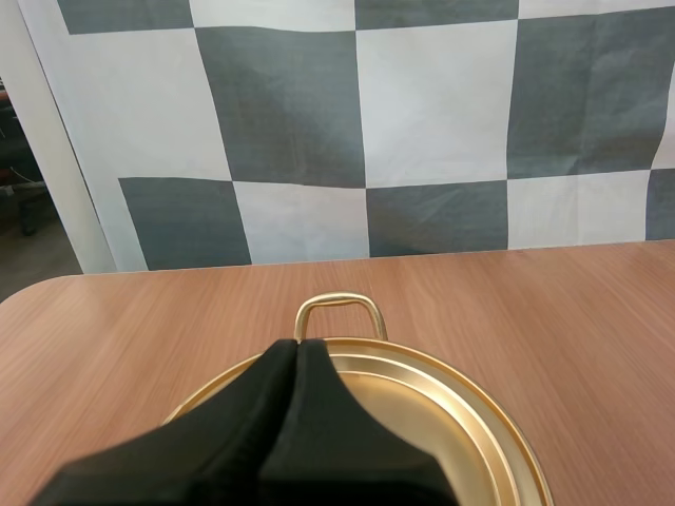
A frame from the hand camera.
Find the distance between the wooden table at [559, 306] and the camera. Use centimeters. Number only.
36.7
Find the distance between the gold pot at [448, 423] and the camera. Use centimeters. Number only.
20.0
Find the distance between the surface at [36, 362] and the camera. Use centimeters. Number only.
34.4
